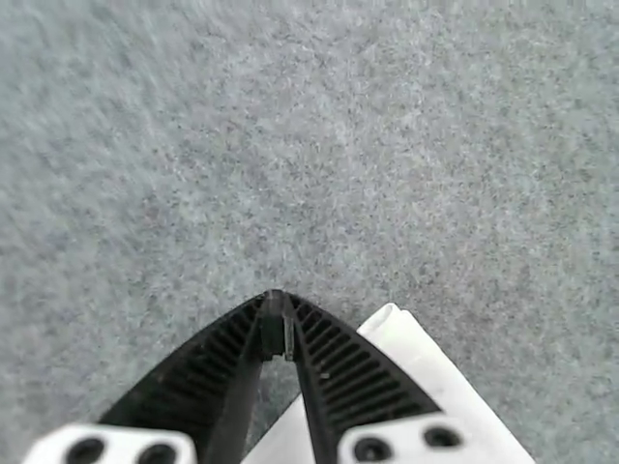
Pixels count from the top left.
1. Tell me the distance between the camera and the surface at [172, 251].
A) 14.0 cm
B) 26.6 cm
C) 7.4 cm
A) 14.0 cm
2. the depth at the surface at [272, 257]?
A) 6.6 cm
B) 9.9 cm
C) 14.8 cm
C) 14.8 cm
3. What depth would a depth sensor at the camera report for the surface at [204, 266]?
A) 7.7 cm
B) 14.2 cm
B) 14.2 cm
